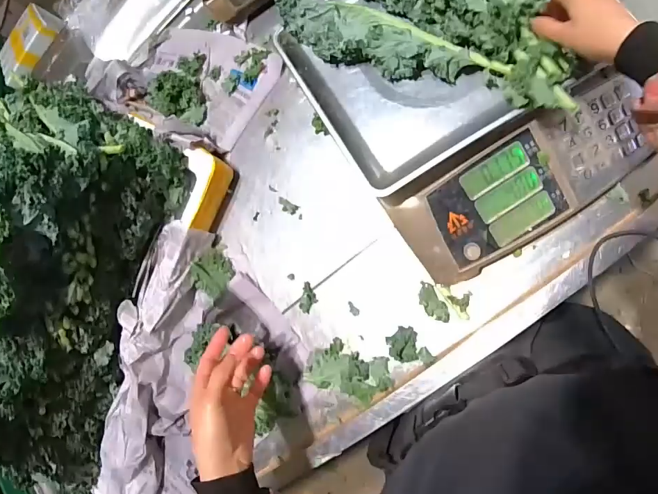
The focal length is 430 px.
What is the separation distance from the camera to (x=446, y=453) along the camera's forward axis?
0.260 meters

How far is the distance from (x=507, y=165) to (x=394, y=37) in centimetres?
17.1

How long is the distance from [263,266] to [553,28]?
1.384 feet

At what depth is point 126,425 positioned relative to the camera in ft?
1.743

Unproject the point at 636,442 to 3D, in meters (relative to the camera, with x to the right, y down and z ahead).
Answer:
(0.154, 0.100, 0.160)

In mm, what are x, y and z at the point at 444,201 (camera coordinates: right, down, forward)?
(111, -46, 408)

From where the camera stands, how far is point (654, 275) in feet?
3.380

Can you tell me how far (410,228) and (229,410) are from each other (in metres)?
0.259

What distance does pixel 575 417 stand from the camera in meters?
0.205

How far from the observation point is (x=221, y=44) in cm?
61.9

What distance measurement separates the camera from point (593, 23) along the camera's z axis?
252 millimetres

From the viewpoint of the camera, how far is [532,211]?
40.8 cm

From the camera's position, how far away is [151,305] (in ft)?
1.753

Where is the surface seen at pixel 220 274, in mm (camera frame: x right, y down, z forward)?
(-144, 33, 552)

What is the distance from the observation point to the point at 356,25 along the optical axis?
1.299ft

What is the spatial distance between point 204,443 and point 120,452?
28.9 centimetres
